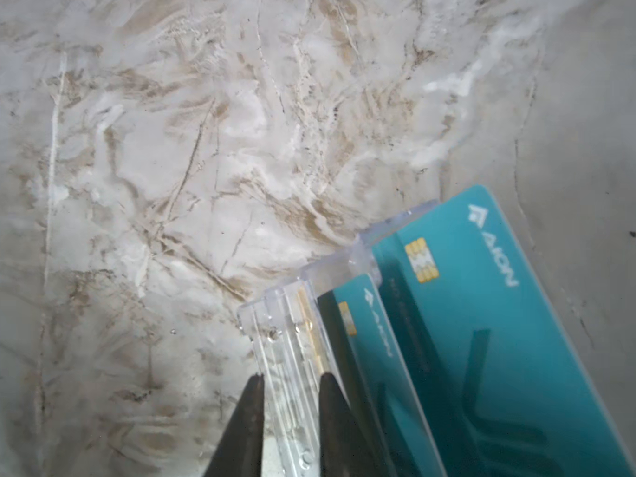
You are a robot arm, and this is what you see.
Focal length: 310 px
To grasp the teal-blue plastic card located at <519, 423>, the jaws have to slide right.
